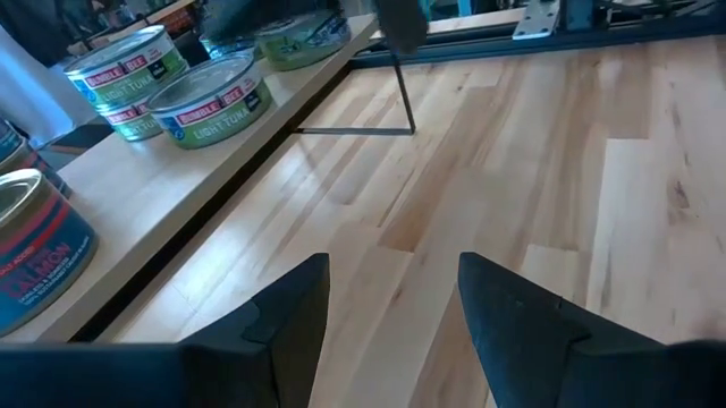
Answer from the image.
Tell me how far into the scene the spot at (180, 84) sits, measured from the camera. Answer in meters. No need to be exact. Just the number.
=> 0.27
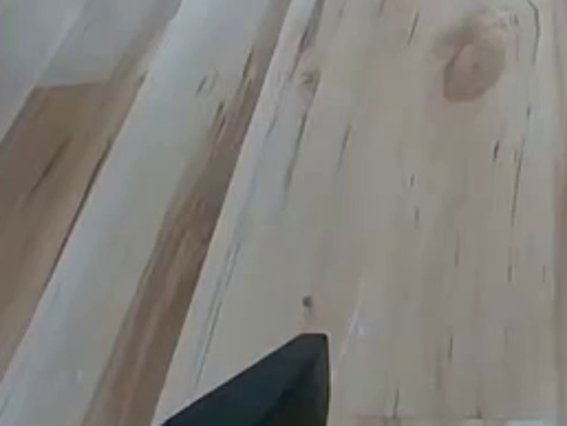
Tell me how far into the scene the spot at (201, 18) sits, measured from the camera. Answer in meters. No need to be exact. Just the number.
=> 0.26
